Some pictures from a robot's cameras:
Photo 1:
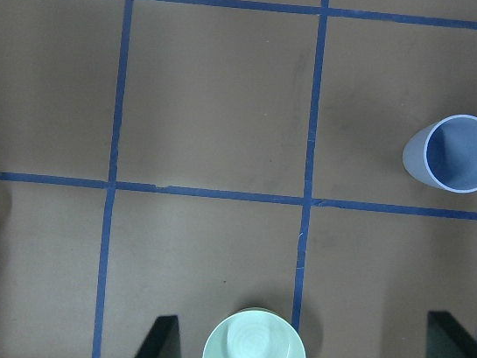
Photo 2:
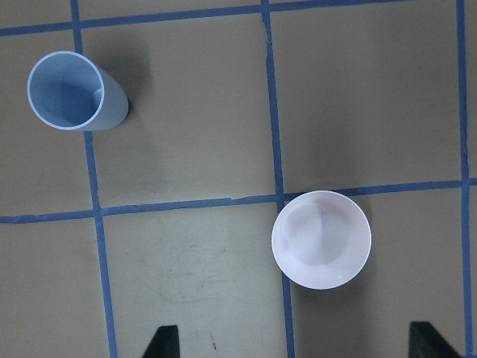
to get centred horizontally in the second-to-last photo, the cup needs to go left.
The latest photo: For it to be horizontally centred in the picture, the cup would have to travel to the right.
